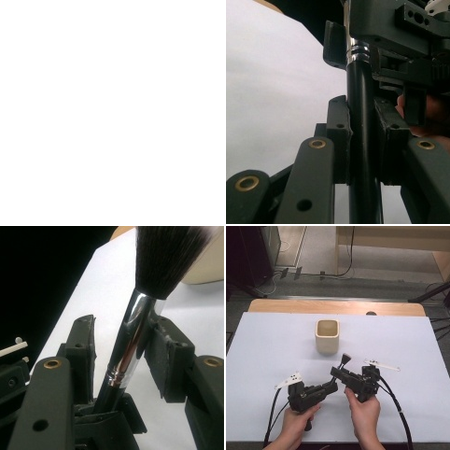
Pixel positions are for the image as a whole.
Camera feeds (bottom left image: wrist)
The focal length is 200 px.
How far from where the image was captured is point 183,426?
0.561 feet

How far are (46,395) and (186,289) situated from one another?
228mm

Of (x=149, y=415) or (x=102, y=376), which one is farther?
(x=102, y=376)

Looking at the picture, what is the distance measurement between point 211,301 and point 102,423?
176mm

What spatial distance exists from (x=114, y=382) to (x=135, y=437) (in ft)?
0.422

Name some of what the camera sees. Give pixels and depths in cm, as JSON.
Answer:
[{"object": "silver ferrule", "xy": [128, 338], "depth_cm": 9.0}]

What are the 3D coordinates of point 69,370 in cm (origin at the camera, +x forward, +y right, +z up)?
(7.2, -1.5, -1.2)

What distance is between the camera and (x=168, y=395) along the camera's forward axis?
0.083 meters

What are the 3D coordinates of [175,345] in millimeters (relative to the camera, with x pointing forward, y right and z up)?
(77, 24, -3)

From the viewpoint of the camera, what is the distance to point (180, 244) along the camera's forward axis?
6.6 cm

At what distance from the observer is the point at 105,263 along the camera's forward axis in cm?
46.9

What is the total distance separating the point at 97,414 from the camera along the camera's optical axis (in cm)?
10.3

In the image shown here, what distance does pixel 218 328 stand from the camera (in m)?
0.192

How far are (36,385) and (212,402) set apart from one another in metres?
0.054

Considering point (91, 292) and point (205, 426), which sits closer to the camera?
point (205, 426)

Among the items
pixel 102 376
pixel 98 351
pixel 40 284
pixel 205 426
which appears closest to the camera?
pixel 205 426

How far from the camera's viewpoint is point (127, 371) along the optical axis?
0.094 m

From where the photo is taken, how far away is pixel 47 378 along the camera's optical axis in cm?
6.7
